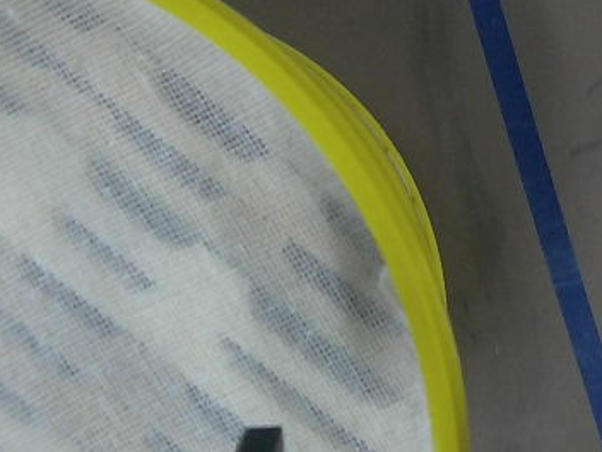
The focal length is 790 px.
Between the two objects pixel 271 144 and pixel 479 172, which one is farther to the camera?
pixel 479 172

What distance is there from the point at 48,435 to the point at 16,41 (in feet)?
0.306

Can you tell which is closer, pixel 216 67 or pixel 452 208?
pixel 216 67

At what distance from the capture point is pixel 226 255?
0.192 metres

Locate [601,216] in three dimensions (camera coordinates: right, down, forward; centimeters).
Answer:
(10.2, -0.3, 26.1)

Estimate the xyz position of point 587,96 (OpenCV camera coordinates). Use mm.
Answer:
(97, -44, 257)

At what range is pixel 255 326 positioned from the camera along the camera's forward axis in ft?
0.635

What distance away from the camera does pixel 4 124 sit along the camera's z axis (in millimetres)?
194

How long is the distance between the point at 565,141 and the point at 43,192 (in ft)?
0.540

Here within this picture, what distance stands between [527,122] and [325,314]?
0.374 feet

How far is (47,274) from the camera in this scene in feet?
0.649

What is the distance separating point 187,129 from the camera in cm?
18.8

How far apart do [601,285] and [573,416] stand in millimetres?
47

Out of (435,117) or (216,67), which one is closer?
(216,67)

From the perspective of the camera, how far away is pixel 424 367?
0.519 ft

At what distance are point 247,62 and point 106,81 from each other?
0.174 feet

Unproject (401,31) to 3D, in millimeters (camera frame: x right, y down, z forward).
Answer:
(34, -66, 263)

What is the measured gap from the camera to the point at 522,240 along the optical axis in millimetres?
266

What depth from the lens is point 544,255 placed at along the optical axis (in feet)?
0.872

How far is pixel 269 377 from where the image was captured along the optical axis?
0.195 m

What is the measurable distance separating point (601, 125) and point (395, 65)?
0.240 ft
